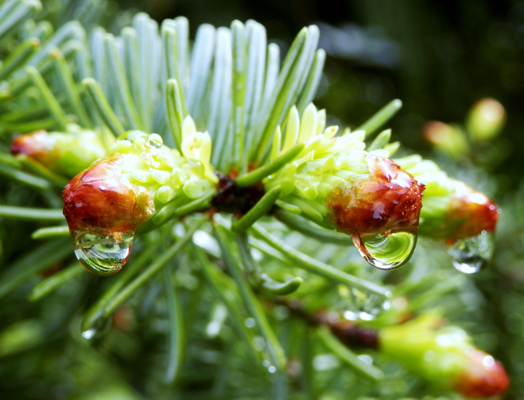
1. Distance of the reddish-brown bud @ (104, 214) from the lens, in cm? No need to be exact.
about 5 cm
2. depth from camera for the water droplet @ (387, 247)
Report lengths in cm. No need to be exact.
about 6 cm
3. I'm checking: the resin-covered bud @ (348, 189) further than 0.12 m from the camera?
no
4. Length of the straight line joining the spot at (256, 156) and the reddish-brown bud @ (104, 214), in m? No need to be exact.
about 0.02 m
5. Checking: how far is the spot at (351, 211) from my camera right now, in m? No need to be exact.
about 0.06 m
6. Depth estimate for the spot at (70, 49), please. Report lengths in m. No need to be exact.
about 0.08 m
